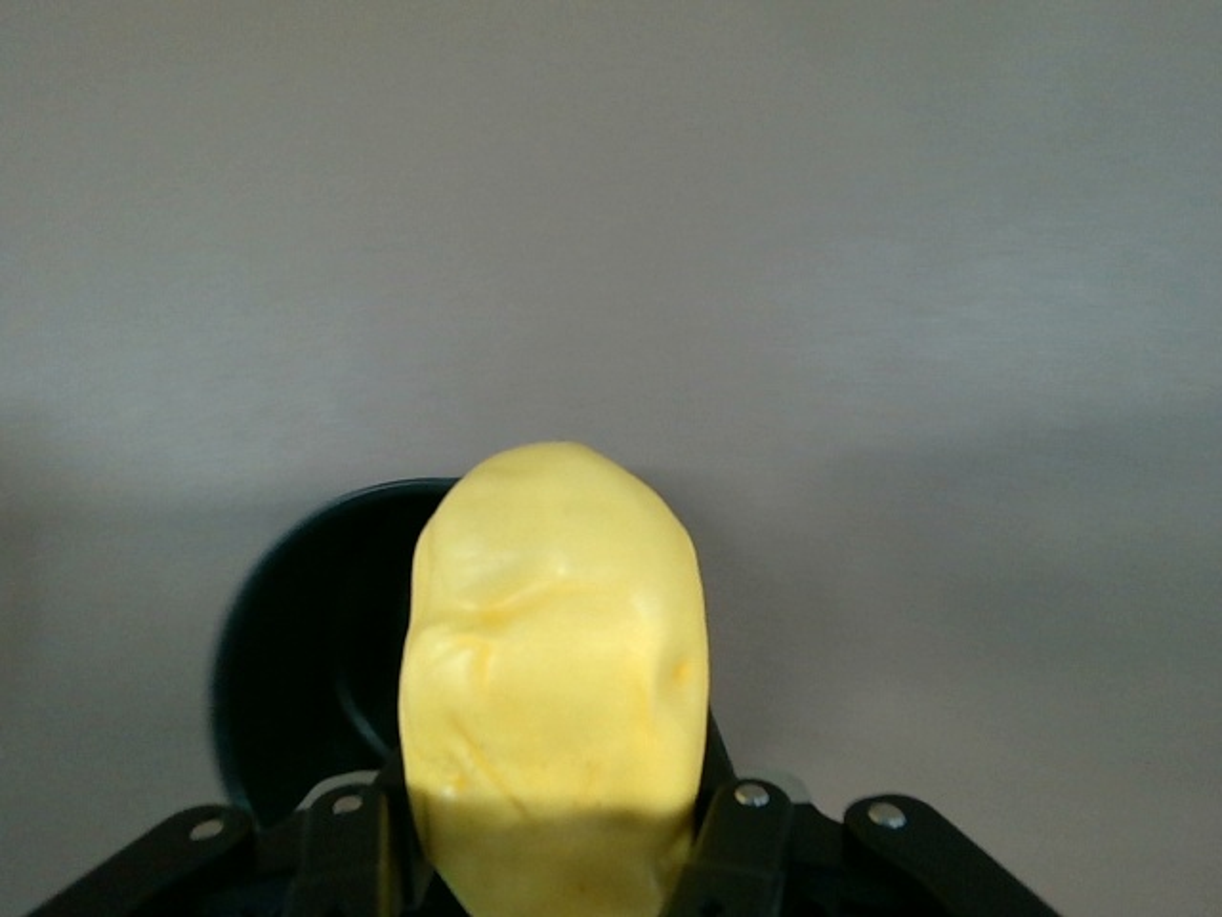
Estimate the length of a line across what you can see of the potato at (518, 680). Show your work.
True span ≈ 4.9 cm
Edges: (401, 680), (707, 680)
Span in the image = 707 − 401 = 306 px
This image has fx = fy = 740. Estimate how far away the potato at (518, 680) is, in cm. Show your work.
Depth = focal length × true span / span in the image = 740 × 4.9 / 306 = 11.8 cm
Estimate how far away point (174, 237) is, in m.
0.339
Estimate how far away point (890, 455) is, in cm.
31.7
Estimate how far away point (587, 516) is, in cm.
12.0
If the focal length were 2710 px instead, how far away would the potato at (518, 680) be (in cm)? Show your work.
Depth = focal length × true span / span in the image = 2710 × 4.9 / 306 = 43.4 cm
